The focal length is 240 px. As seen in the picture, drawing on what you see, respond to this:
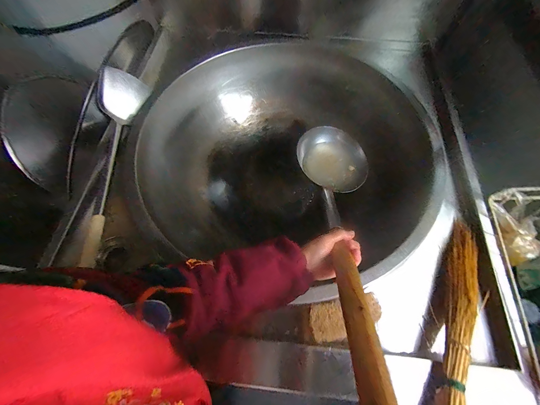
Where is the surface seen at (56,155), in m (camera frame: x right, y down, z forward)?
(-1.002, -0.218, 1.102)

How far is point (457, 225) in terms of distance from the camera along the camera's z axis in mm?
618

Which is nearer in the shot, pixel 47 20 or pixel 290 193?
pixel 290 193

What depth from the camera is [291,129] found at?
963 mm

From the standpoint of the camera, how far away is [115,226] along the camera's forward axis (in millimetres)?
627

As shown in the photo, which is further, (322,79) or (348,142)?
(322,79)

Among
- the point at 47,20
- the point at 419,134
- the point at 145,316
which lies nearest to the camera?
the point at 145,316

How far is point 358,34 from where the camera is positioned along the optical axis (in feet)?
2.917

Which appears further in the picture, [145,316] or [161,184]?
[161,184]

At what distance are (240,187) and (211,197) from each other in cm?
15.6

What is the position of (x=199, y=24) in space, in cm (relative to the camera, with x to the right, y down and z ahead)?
(-26.4, -66.9, 88.4)

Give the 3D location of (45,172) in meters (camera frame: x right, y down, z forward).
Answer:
(-1.052, -0.140, 1.100)

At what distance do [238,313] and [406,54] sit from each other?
3.570 ft

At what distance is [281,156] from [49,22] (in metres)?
1.164

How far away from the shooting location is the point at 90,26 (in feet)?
3.411

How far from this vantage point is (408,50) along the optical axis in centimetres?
90.2

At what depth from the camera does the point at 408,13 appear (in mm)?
830

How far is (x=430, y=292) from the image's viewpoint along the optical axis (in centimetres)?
57.1

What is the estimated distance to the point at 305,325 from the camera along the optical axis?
1.595ft

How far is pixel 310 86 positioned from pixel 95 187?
799 millimetres

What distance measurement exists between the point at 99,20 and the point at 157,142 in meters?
0.775

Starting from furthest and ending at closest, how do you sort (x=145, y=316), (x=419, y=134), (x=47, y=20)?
(x=47, y=20), (x=419, y=134), (x=145, y=316)

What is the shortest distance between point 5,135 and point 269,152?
1.046 metres
